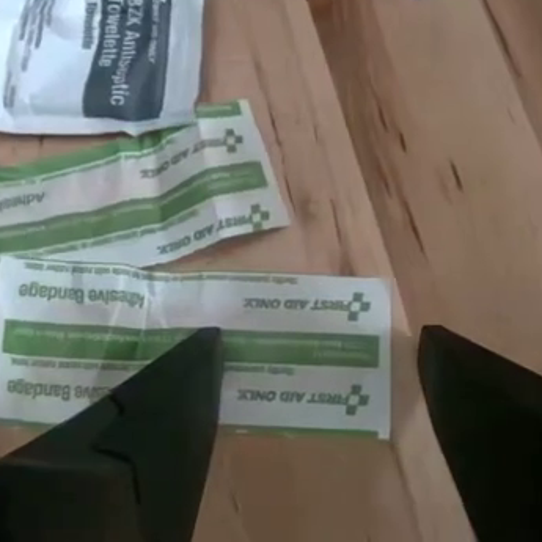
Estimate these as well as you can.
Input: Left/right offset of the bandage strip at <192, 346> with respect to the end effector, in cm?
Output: 2.6 centimeters left.
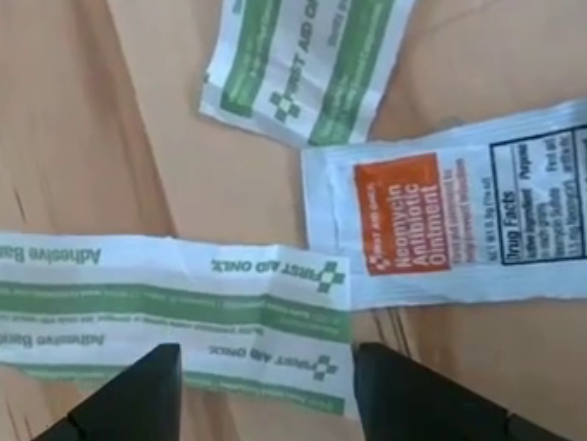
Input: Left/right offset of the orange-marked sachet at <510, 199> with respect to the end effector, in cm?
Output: 3.7 centimeters right.
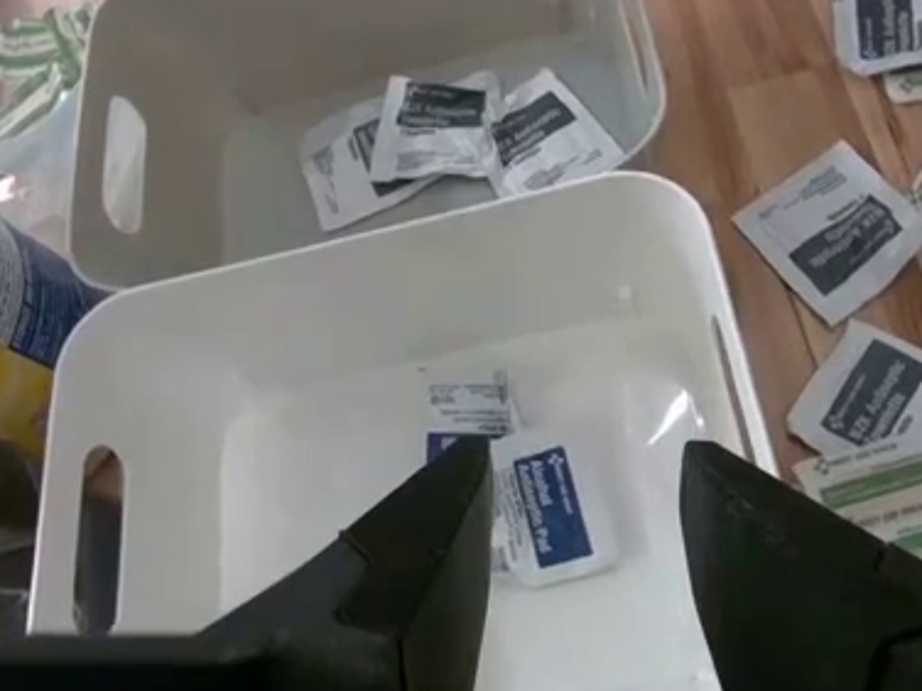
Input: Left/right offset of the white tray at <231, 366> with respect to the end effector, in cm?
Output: 11.7 centimeters left.
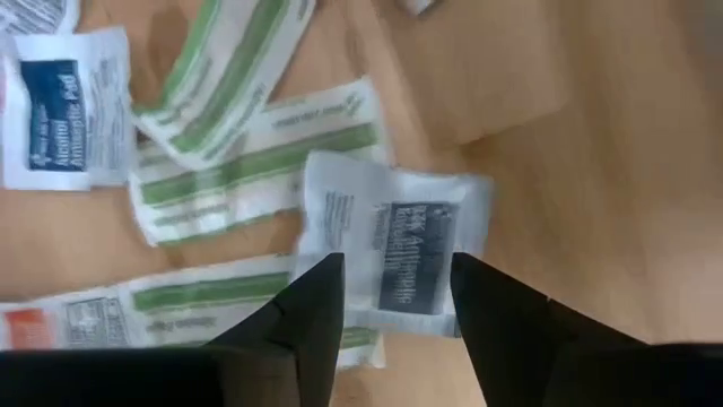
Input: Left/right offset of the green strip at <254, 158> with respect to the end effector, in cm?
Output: 4.6 centimeters left.
